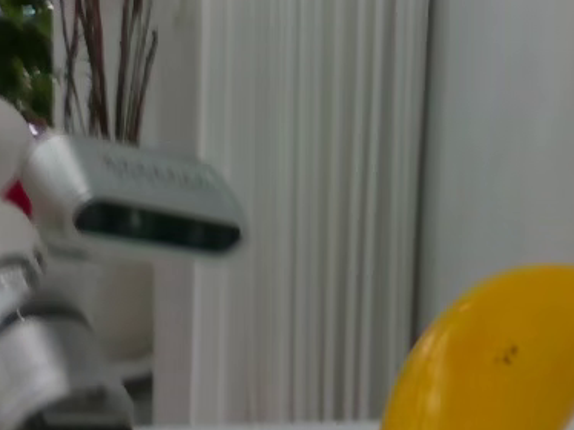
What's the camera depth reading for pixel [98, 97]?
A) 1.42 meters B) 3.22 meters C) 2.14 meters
C) 2.14 meters
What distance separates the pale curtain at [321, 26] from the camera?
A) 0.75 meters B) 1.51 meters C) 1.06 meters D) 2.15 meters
B) 1.51 meters
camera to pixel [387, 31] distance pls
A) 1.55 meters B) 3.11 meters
A) 1.55 meters
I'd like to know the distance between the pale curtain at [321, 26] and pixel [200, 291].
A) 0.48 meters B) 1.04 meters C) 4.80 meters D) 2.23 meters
A) 0.48 meters
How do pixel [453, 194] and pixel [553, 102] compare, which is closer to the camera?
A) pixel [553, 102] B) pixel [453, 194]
A) pixel [553, 102]
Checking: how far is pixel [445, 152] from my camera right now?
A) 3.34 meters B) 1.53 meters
B) 1.53 meters
